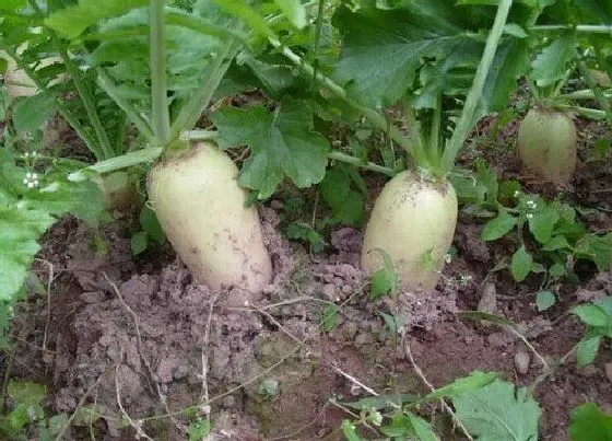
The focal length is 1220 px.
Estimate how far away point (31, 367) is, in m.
1.139
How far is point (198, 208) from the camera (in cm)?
108.3
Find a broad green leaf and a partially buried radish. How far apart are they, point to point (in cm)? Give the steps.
Broad green leaf: at (274, 144), depth ≈ 110.0 cm
Partially buried radish: at (210, 219), depth ≈ 109.1 cm
Difference in the image plane ≈ 8.9 cm
Depth difference = 110.0 - 109.1 = 0.9 cm
Total distance = sqrt(difference in the image plane^2 + depth difference^2) = sqrt(8.9^2 + 0.9^2) = 8.9 cm
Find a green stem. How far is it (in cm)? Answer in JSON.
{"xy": [343, 95], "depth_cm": 112.3}
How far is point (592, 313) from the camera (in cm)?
100.2
